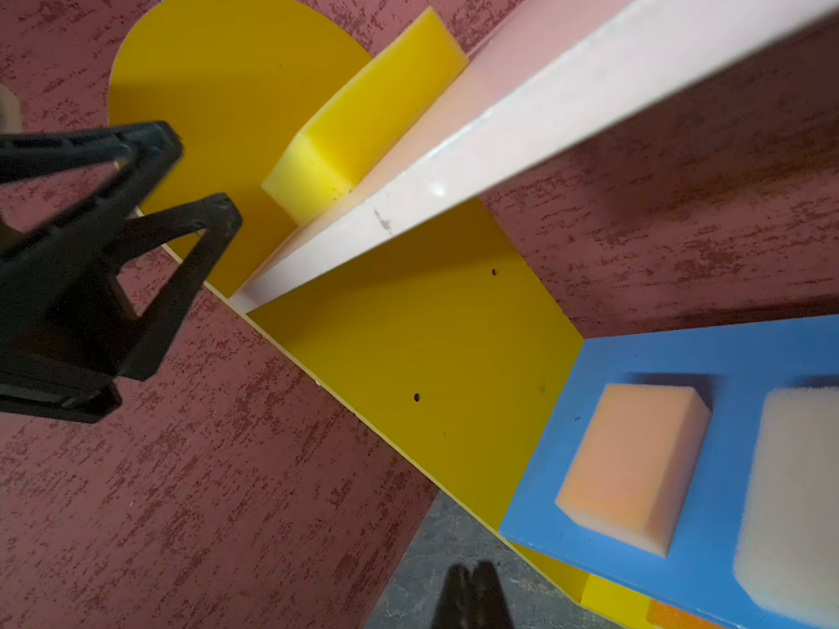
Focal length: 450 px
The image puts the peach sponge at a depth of 30 centimeters.
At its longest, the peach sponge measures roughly 10 centimeters.
